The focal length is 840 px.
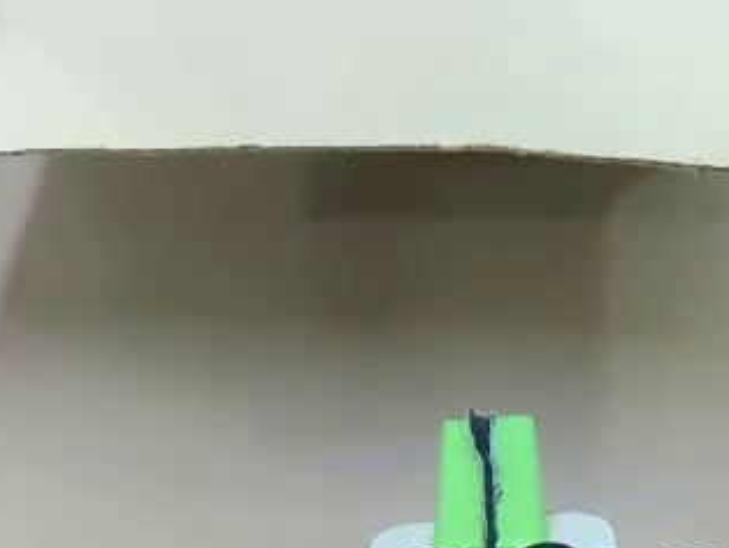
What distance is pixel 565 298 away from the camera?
1.151ft

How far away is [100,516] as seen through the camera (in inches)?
12.49

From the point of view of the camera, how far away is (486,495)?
0.419ft

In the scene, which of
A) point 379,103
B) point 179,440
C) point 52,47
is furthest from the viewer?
point 179,440

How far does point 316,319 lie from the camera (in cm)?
35.6

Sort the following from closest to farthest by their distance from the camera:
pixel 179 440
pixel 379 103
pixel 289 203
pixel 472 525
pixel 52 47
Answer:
pixel 472 525 < pixel 379 103 < pixel 52 47 < pixel 179 440 < pixel 289 203

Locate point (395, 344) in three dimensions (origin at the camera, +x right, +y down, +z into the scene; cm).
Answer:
(1.3, 2.9, 34.6)

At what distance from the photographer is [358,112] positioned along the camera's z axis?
0.849ft

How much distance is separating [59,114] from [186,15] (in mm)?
64

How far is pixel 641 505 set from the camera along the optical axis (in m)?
0.303

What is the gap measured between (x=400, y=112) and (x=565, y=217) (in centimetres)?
14.1

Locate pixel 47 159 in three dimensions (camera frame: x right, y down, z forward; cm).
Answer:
(-16.5, -5.8, 41.2)

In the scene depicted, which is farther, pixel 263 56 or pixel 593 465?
pixel 593 465

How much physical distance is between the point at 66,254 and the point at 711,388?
0.968ft

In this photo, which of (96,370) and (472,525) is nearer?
(472,525)

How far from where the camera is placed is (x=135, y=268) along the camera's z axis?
1.231 feet

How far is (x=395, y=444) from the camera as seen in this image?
0.324m

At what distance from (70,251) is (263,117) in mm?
167

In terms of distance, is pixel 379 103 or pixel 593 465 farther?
pixel 593 465

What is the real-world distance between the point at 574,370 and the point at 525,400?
0.96 inches

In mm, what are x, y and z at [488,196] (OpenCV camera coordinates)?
(57, -36, 381)

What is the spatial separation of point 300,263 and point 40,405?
13.1 centimetres

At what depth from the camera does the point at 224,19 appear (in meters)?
0.295
